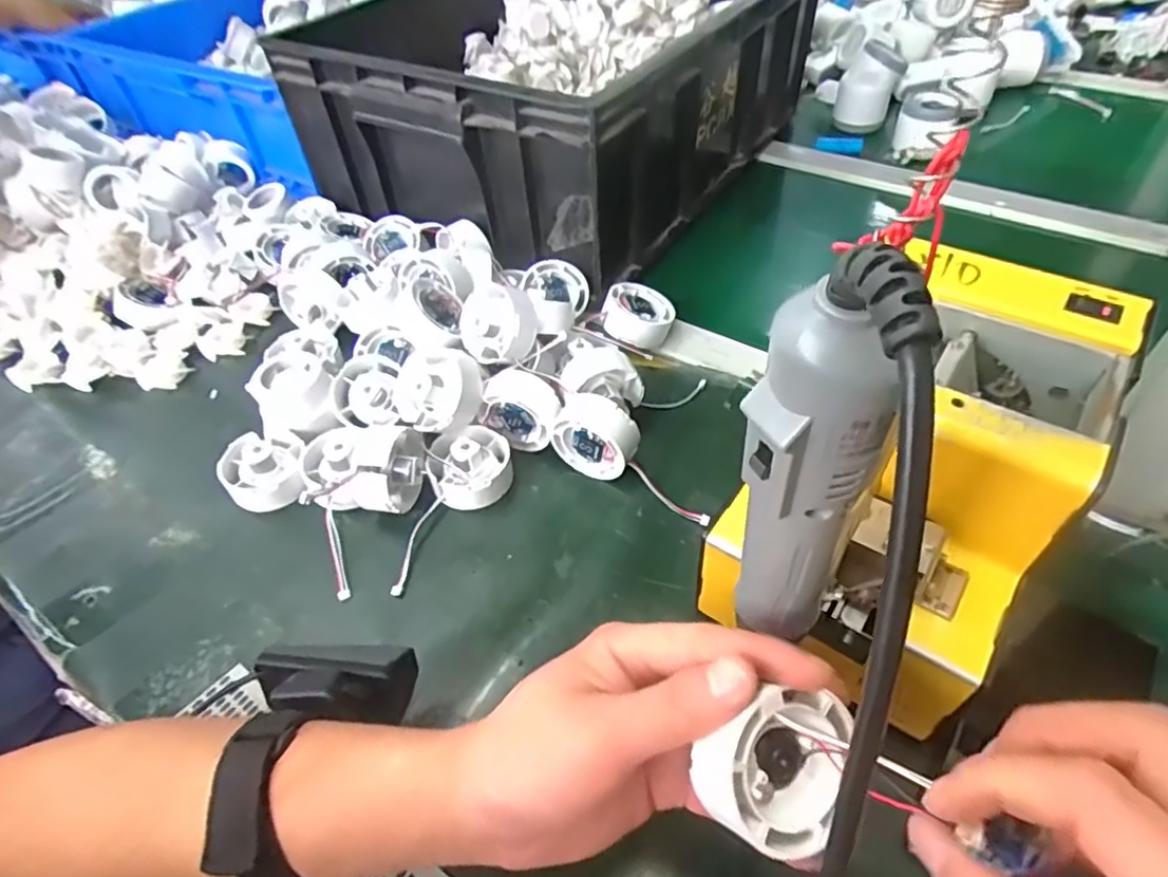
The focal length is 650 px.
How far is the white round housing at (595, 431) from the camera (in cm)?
42.6
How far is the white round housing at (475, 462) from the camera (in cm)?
43.4
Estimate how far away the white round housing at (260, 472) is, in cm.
44.1
